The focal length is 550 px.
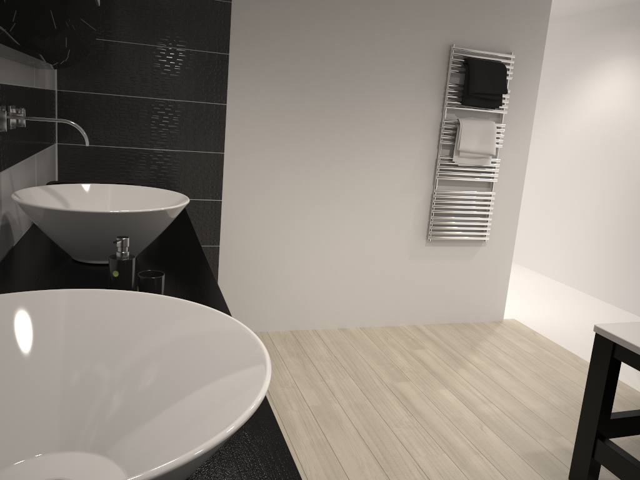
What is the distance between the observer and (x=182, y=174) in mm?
3194

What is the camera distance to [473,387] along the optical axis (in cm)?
303

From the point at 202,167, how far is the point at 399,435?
180 centimetres

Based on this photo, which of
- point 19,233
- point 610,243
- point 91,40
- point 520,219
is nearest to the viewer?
point 19,233

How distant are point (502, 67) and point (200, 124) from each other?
1.96m

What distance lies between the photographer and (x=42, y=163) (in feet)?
8.37

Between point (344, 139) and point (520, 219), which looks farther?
point (520, 219)

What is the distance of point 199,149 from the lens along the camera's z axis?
320 cm

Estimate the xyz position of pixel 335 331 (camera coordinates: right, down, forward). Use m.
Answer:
(0.10, 0.72, 3.66)

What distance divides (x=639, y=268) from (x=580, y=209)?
0.81 m

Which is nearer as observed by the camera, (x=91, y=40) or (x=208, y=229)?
(x=91, y=40)

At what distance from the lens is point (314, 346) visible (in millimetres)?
3394

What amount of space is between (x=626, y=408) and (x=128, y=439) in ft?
9.61

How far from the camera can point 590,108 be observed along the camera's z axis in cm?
504

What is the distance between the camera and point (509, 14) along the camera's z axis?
363 centimetres

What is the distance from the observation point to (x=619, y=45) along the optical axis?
4755 mm

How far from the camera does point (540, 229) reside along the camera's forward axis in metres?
5.64

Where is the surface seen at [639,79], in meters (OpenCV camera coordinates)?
(2.63, -1.17, 4.56)

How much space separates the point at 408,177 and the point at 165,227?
83.2 inches

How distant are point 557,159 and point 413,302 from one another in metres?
2.58

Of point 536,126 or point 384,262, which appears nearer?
point 384,262

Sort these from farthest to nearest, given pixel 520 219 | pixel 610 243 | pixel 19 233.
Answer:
pixel 520 219, pixel 610 243, pixel 19 233

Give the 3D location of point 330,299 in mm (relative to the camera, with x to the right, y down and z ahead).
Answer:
(68, 509, 3652)
